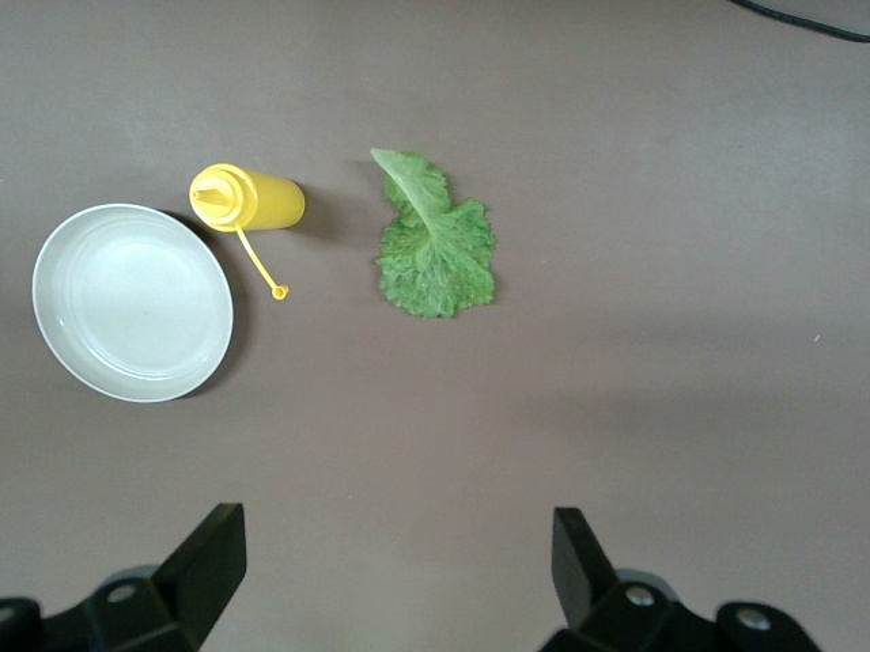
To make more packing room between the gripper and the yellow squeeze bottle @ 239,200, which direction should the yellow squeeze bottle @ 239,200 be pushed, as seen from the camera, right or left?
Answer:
Left.
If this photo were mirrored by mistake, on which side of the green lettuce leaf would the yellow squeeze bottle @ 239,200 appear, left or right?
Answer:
Right.
